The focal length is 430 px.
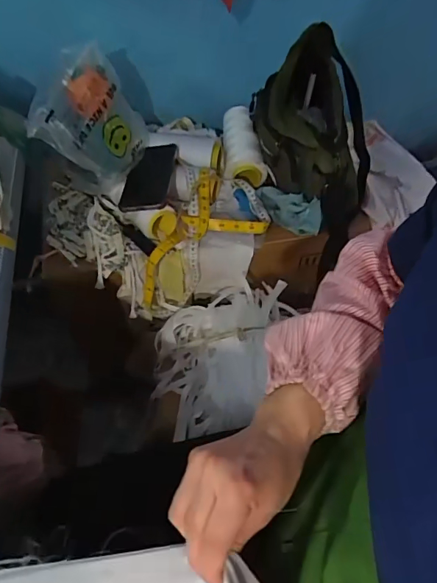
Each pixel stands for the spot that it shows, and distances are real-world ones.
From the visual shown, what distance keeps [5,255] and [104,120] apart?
28.4 centimetres

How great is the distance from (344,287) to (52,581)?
1.093ft

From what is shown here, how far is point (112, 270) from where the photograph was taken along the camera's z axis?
698 mm

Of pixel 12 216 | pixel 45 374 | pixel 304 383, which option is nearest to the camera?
pixel 304 383

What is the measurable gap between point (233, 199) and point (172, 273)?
190 mm

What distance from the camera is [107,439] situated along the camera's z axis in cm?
109.6

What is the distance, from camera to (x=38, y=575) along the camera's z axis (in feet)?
0.993

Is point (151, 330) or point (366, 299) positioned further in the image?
point (151, 330)

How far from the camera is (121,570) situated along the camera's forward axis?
1.034 feet

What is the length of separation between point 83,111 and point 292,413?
54.8 centimetres

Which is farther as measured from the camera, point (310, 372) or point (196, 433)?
point (196, 433)

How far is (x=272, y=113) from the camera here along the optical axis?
72.3 cm

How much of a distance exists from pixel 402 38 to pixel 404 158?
0.288 m

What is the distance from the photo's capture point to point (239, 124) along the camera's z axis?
0.810 metres

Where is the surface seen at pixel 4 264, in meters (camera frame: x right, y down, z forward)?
(-0.248, -0.031, 0.502)

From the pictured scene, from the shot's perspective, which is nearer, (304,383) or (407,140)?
(304,383)

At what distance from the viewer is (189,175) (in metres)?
0.755

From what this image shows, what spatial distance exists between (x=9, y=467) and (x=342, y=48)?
2.689ft

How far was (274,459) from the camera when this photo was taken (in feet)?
1.053

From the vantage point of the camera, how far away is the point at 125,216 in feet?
2.443

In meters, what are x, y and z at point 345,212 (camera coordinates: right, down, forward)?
(0.210, -0.131, 0.718)

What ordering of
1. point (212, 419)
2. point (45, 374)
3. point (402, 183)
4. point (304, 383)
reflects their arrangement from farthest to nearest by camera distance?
point (45, 374) > point (402, 183) > point (212, 419) > point (304, 383)

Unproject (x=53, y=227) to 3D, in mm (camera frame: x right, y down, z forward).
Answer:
(-284, -109, 744)
